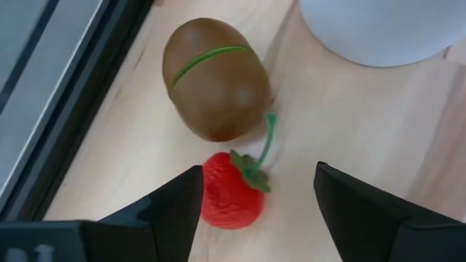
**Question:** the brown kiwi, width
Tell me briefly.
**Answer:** 4.7 cm wide.

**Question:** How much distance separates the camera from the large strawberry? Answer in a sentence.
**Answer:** Its depth is about 11.3 cm.

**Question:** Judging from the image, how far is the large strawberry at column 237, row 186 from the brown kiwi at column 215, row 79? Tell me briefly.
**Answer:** Best guess: 5.1 cm.

